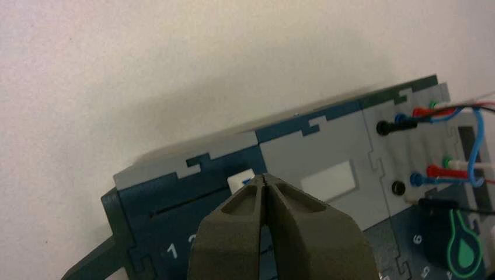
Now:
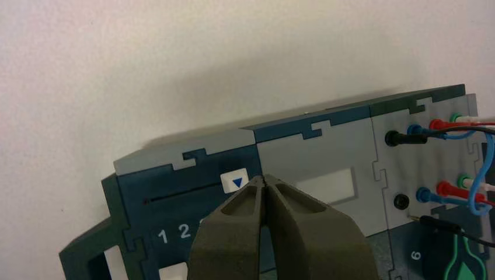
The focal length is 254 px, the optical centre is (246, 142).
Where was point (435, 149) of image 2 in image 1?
[420, 135]
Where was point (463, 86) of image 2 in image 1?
[435, 76]
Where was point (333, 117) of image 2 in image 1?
[328, 112]
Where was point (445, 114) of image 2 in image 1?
[424, 102]
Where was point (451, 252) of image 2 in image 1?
[449, 230]
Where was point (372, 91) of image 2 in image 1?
[352, 90]
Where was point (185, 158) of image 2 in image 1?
[189, 165]
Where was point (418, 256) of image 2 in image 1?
[419, 240]
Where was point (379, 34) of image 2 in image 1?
[352, 37]
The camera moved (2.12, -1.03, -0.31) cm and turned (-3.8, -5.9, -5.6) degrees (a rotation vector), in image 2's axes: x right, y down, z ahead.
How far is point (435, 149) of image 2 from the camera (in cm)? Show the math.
In image 1: (420, 135)
Lens distortion: small
Without the rotation = (420, 135) rotated by (3.8, 5.9, 5.6) degrees = (463, 137)
Disparity in x = 463 − 435 = 28 px
Pixels from centre = 463 − 246 = 217 px
Depth = (focal length × move right − pixels from centre × move ahead) / disparity = (254 × 2.12 − 217 × (-0.31)) / 28 = (538.48 − (-67.27)) / 28 = 605.75 / 28 = 21.6 cm
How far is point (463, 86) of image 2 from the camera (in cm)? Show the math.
In image 1: (435, 76)
Lens distortion: small
Without the rotation = (435, 76) rotated by (3.8, 5.9, 5.6) degrees = (491, 73)
Disparity in x = 491 − 463 = 28 px
Pixels from centre = 491 − 246 = 245 px
Depth = (focal length × move right − pixels from centre × move ahead) / disparity = (254 × 2.12 − 245 × (-0.31)) / 28 = (538.48 − (-75.95)) / 28 = 614.43 / 28 = 21.9 cm
